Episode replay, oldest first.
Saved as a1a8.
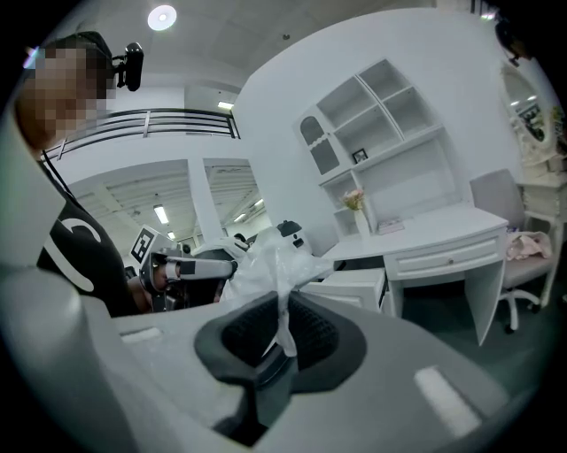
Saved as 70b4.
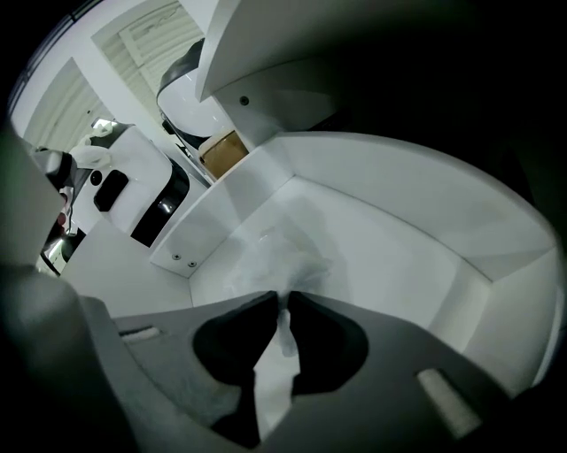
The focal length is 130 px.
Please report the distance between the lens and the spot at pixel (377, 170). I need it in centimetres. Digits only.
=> 11.0
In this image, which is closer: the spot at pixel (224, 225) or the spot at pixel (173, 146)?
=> spot at pixel (224, 225)
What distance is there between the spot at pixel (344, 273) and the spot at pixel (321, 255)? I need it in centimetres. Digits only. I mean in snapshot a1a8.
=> 80.9
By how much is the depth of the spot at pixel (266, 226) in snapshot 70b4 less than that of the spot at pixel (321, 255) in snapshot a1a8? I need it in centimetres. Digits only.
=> 140.4
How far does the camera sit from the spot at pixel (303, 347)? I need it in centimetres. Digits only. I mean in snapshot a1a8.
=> 8.4
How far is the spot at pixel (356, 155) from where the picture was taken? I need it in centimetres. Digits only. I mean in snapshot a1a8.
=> 104.8
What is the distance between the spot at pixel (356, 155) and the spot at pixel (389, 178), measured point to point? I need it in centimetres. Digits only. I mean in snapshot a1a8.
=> 36.1
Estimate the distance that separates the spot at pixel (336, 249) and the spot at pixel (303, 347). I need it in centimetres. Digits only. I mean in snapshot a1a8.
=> 91.9
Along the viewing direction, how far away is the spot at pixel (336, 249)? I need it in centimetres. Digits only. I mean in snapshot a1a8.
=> 92.2
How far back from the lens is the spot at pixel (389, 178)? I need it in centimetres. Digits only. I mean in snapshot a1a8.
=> 91.7
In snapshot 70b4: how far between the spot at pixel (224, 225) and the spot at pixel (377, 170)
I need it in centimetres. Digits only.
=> 23.5
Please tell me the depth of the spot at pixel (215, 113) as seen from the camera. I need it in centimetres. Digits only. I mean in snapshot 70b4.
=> 41.3
